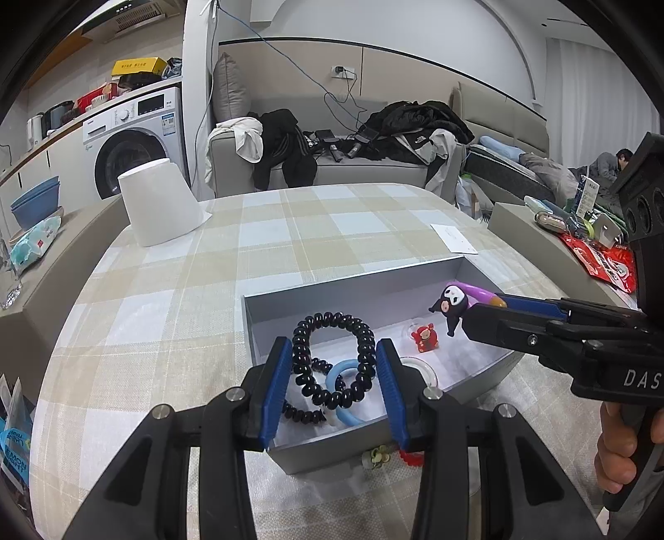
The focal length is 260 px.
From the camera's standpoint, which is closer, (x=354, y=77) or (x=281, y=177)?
(x=281, y=177)

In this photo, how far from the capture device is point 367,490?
4.50 inches

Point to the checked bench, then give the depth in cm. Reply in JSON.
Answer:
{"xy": [174, 258], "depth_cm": 29.7}

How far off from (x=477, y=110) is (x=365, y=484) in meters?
2.592

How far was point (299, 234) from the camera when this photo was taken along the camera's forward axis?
0.349m

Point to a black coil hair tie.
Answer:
[332, 328]

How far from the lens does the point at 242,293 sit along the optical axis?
0.249 metres

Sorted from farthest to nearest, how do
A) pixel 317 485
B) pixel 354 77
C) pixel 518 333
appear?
1. pixel 354 77
2. pixel 317 485
3. pixel 518 333

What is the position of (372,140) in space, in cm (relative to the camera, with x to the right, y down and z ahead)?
(21.6, -75.6, 118.8)

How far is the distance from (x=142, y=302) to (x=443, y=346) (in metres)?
0.310

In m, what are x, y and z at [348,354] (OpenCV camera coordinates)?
(0.013, 0.055, 0.195)

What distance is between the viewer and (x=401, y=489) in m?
0.113

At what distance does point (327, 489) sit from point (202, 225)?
39.8 centimetres

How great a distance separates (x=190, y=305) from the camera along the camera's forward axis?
0.231 m

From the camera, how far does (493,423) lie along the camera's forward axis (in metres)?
0.060

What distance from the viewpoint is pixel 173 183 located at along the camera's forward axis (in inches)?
12.55

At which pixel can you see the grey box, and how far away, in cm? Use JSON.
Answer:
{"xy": [316, 291], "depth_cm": 16.9}

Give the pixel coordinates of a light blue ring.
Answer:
[338, 376]

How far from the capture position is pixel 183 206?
0.341m

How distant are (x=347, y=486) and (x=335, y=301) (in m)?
0.125

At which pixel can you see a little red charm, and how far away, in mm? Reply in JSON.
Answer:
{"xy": [424, 337], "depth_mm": 188}
